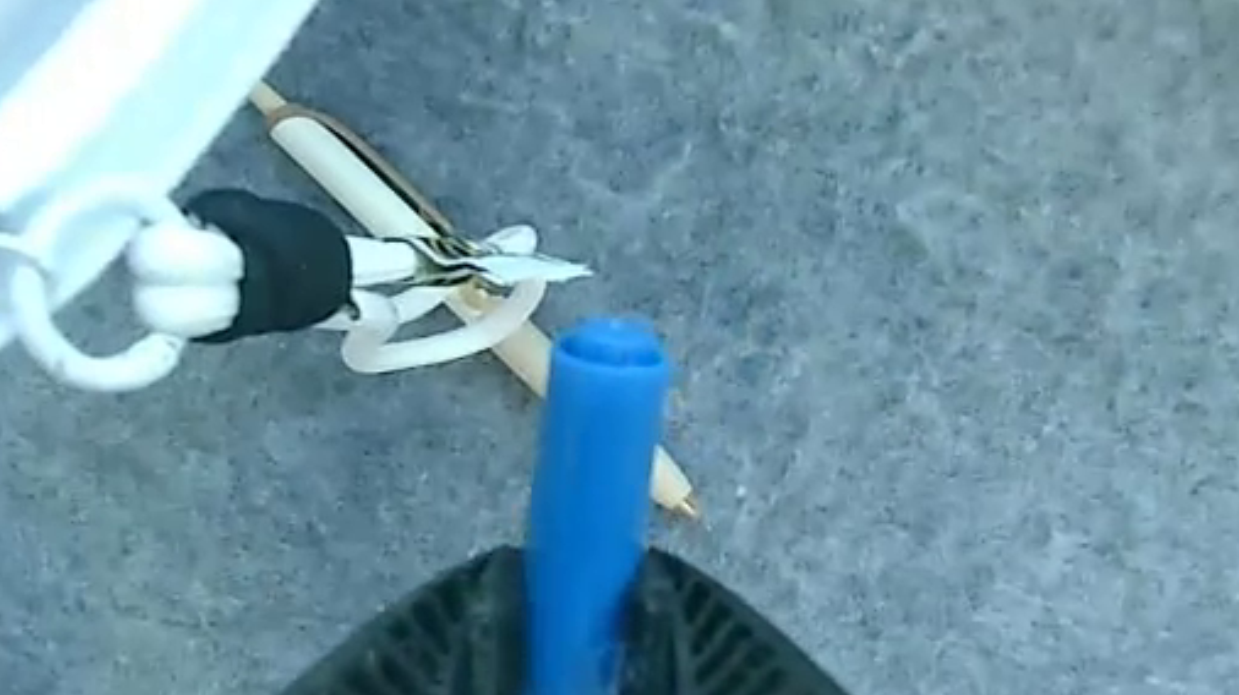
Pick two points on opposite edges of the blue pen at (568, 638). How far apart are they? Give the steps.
Actual span ≈ 1.1 cm
Opposite edges: (527, 632), (621, 646)
Apparent span = √((621 - 527)² + (646 - 632)²) = 95 px
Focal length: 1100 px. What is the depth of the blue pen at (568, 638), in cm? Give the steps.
Distance = focal length × actual span / apparent span = 1100 × 1.1 / 95 = 12.7 cm
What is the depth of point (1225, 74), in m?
0.246
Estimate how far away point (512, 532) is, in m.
0.269
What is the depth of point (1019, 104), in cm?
25.1
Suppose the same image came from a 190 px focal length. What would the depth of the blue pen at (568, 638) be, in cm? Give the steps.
Distance = focal length × actual span / apparent span = 190 × 1.1 / 95 = 2.2 cm
